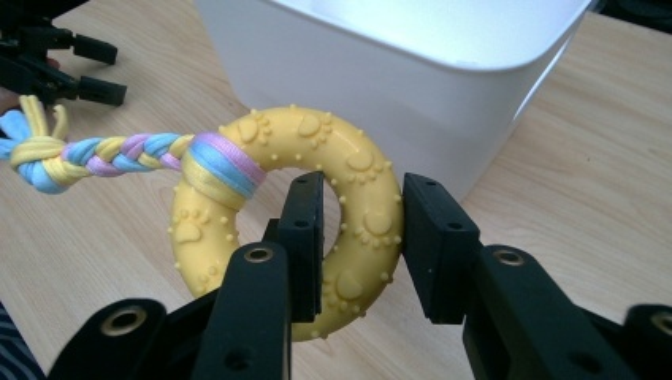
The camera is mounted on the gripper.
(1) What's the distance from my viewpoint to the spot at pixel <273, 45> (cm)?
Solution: 21.4 centimetres.
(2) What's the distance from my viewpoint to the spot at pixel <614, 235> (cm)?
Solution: 25.2 centimetres.
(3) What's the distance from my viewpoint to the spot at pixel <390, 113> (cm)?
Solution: 19.1 centimetres.
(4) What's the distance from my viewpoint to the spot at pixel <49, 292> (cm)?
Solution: 26.3 centimetres.
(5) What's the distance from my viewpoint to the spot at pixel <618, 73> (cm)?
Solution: 33.9 centimetres.
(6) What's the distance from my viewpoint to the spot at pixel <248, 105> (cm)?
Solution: 32.1 centimetres.
